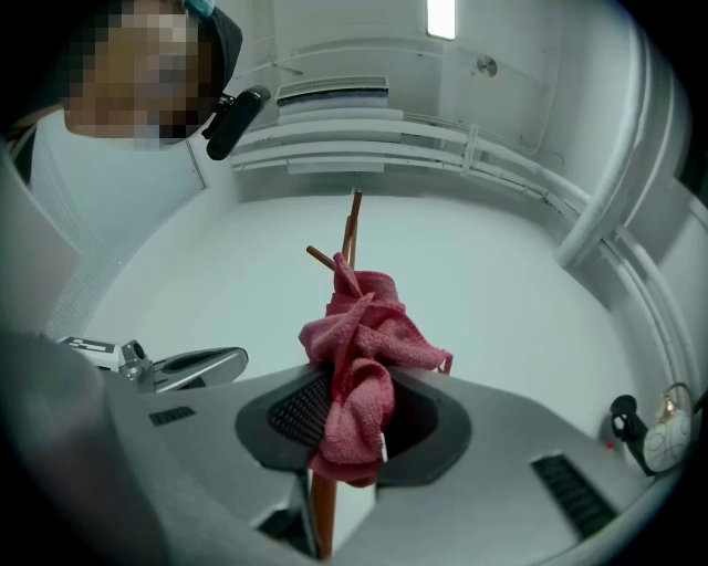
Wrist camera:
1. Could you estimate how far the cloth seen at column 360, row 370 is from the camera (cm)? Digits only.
8.6
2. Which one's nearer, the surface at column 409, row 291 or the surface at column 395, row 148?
surface at column 409, row 291
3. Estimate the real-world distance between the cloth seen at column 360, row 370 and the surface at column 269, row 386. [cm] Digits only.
4.7
